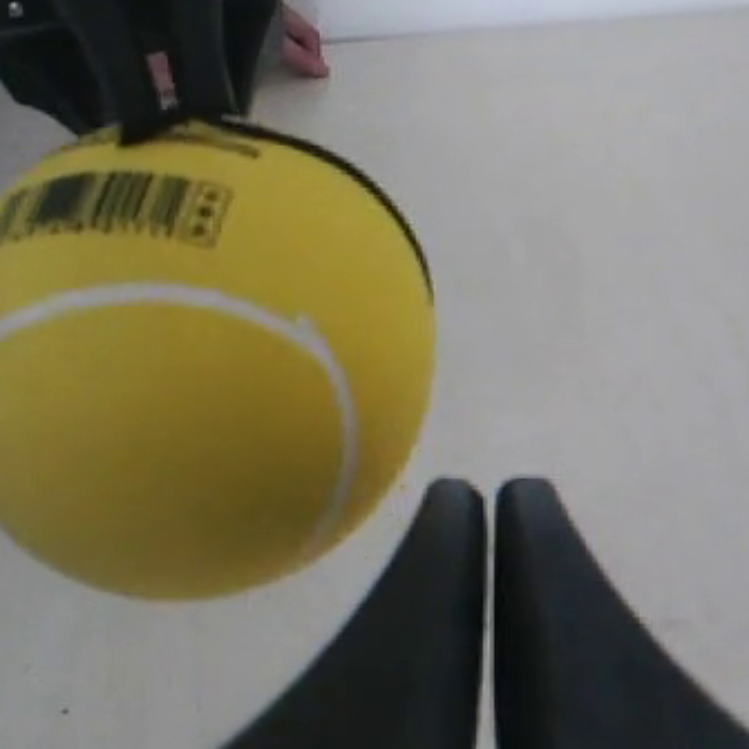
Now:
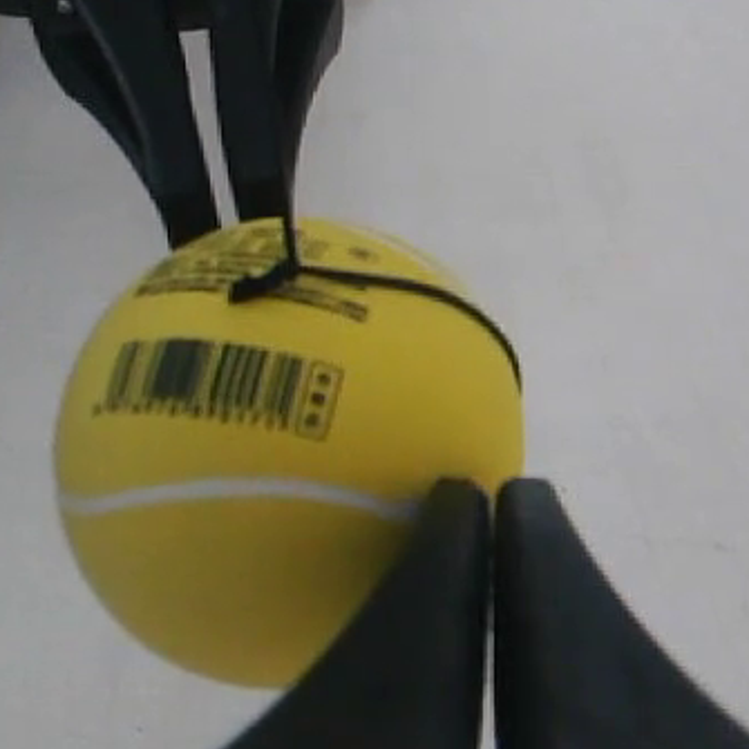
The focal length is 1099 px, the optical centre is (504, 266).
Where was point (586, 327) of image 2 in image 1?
[535, 405]
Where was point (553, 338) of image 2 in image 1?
[501, 417]
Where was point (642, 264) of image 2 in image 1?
[590, 340]
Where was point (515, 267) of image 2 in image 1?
[463, 348]
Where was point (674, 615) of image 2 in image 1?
hidden
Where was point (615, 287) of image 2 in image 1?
[563, 363]
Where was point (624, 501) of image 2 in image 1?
hidden
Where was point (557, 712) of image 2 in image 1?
on the gripper
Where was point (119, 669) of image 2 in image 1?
out of view
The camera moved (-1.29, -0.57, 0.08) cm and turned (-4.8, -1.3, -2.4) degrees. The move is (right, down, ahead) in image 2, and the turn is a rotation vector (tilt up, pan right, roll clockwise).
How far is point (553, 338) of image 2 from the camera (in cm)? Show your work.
Same point in image 1: (501, 417)
Lens distortion: small
Corrected for the turn = (501, 417) rotated by (4.8, 1.3, 2.4) degrees = (522, 324)
Disparity in x = 522 - 553 = -31 px
Pixels from centre = 522 - 504 = 18 px
Depth = (focal length × move right - pixels from centre × move ahead) / disparity = (1099 × (-1.29) - 18 × 0.08) / (-31) = (-1417.71 - 1.44) / (-31) = -1419.15 / (-31) = 45.8 cm
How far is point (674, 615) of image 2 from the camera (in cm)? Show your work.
Same point in image 1: hidden, so can't triangulate
Depth by eye ≈ 33.6 cm
